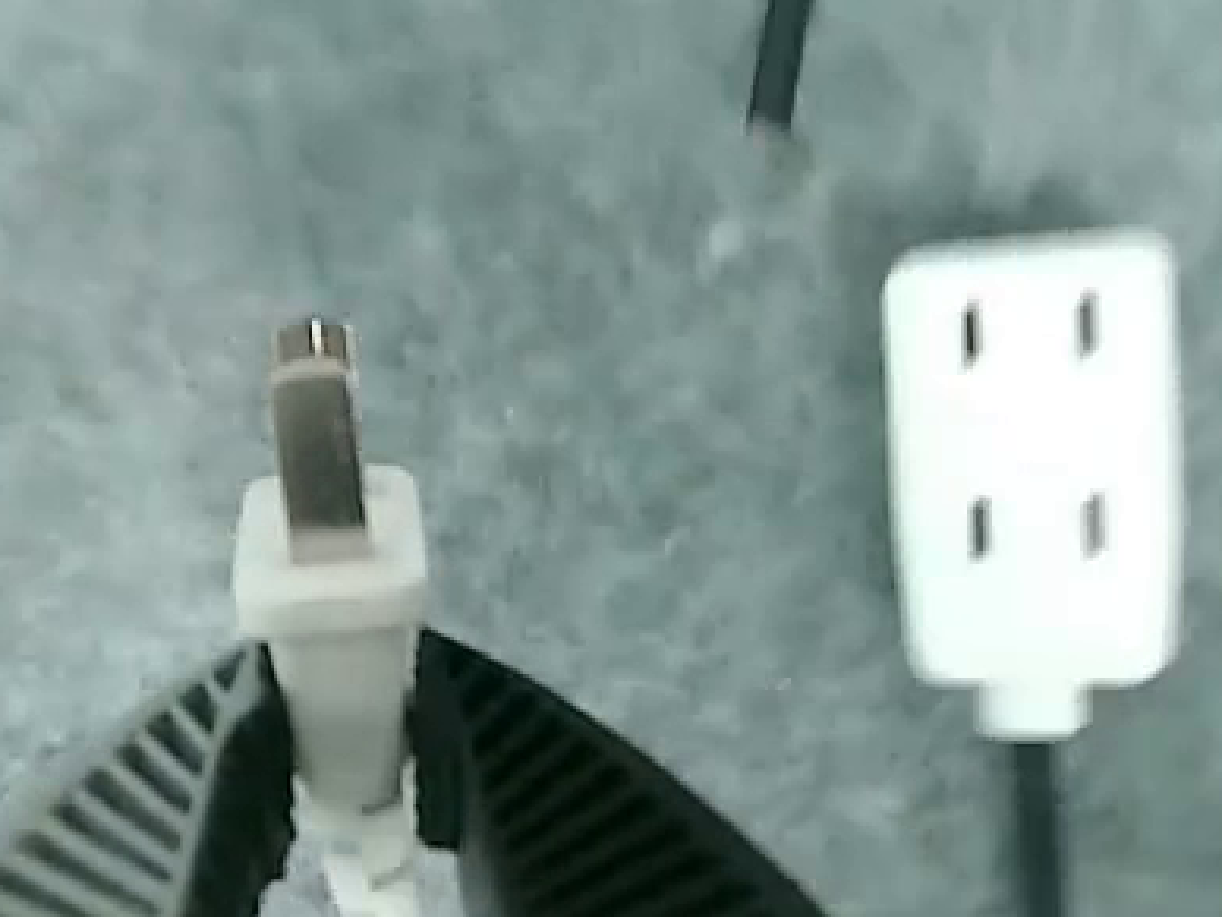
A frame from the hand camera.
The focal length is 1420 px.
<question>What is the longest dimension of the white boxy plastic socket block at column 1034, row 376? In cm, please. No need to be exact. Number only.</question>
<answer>6</answer>
